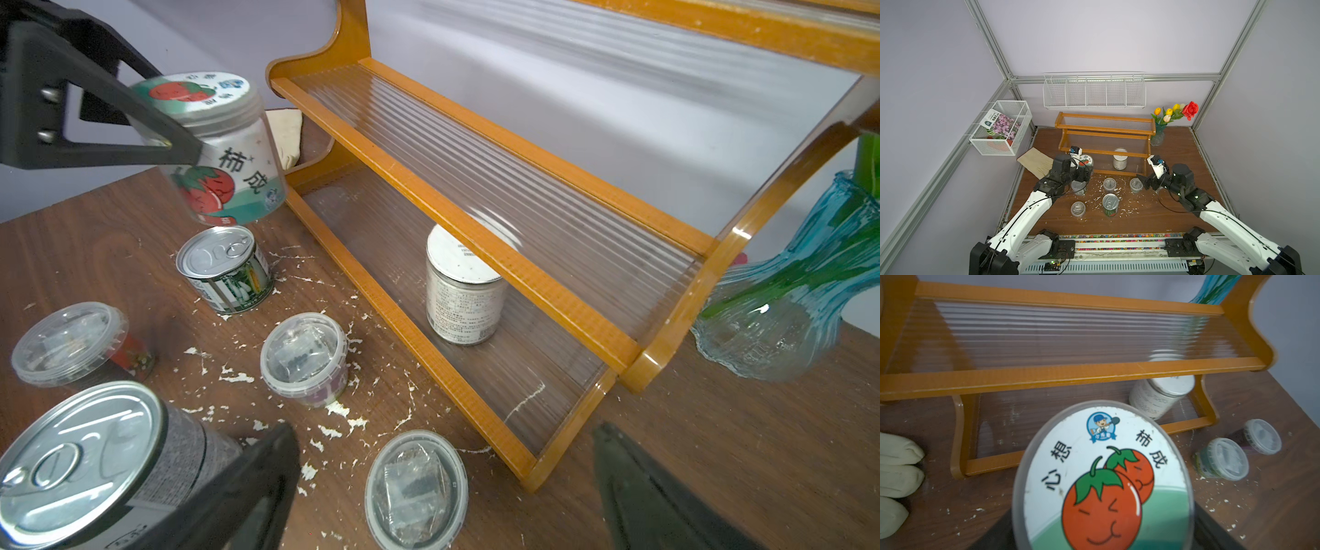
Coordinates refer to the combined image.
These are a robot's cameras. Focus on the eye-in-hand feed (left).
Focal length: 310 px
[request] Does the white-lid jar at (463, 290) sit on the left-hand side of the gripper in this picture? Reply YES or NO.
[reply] NO
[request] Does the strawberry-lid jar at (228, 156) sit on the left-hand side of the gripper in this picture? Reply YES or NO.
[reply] YES
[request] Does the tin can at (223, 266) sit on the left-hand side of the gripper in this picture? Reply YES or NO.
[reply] YES
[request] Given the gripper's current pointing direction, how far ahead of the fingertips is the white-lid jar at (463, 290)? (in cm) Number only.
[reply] 16.5
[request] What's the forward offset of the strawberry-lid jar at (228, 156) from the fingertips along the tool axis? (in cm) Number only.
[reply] 16.4
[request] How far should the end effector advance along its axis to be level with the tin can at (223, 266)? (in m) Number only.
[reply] 0.226
